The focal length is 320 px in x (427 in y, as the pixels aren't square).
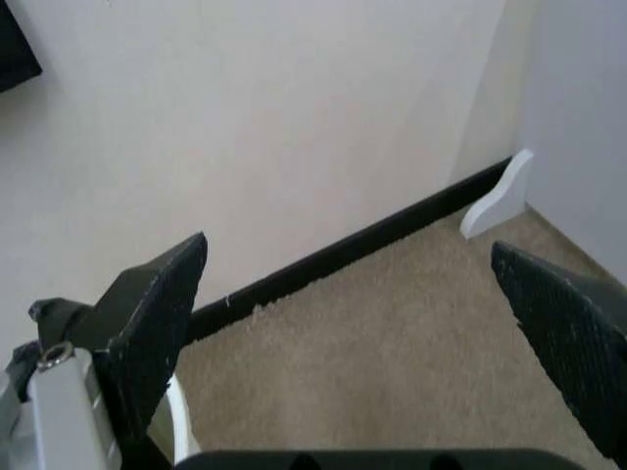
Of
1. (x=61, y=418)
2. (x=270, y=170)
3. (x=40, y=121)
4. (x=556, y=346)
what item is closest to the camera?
(x=61, y=418)

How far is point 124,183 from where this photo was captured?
1.525 ft

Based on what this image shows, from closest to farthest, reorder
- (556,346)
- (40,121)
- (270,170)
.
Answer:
(556,346)
(40,121)
(270,170)

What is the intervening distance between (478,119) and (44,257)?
0.771 metres

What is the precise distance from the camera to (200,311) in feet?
2.015

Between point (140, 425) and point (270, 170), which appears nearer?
point (140, 425)

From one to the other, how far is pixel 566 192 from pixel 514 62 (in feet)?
0.655

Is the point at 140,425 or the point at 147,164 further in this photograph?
the point at 147,164

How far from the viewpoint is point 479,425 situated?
449 mm

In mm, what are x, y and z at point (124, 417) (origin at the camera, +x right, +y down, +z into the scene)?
(-41, 30, 69)

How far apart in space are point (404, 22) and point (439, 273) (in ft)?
1.127

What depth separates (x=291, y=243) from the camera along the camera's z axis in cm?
61.0

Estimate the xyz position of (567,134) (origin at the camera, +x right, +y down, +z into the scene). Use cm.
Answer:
(43.7, -13.1, 53.3)

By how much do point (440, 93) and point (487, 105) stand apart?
0.118 meters

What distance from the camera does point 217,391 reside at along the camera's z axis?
22.17 inches

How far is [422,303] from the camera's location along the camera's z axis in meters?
0.583

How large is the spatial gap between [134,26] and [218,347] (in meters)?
0.424

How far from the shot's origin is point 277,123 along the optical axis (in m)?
0.496

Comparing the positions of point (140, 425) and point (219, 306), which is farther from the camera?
point (219, 306)

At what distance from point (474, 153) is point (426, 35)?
0.240 m

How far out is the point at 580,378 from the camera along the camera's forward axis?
8.0 centimetres

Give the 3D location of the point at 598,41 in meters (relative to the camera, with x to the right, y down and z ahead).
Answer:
(0.417, -0.213, 0.456)

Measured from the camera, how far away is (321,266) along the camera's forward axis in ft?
2.144
